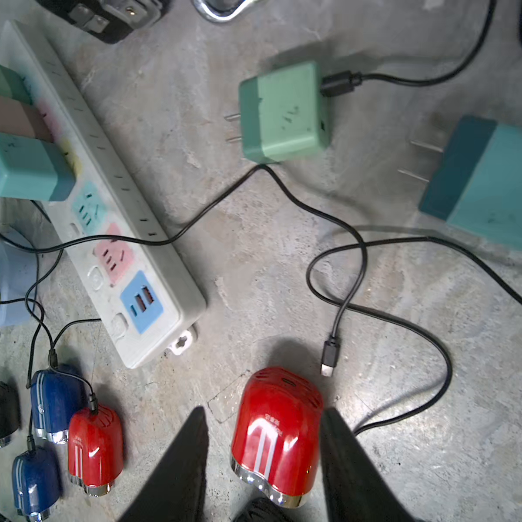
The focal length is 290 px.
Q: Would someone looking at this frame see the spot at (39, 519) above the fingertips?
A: No.
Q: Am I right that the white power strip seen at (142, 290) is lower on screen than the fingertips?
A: No.
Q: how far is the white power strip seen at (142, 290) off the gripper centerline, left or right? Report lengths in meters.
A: Left by 0.085 meters.
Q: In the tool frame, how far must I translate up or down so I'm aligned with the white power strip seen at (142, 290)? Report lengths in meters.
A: Down by 0.027 meters.
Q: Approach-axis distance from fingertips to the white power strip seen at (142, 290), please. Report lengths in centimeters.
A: 11.7 centimeters.
